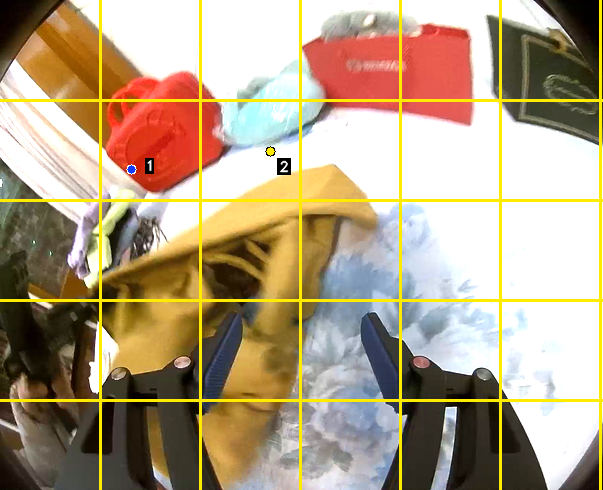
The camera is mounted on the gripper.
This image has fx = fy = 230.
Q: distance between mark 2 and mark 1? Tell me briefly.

I'd say 14.5 in.

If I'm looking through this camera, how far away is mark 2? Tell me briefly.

Somewhere near 15.3 in.

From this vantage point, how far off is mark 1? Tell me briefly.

It's about 17.0 in away.

